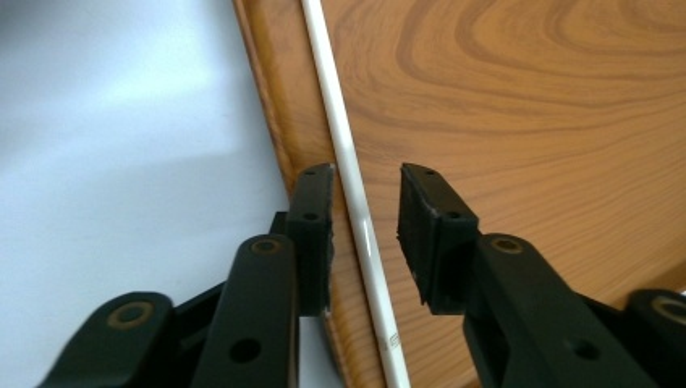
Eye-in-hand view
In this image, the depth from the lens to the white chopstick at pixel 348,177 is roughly 0.121 m.
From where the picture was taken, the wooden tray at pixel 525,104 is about 0.146 m away.
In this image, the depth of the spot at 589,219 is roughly 0.168 m.
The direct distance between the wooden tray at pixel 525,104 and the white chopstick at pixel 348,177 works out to 0.085 m.
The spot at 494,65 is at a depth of 0.139 m.
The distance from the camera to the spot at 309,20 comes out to 0.111 m.
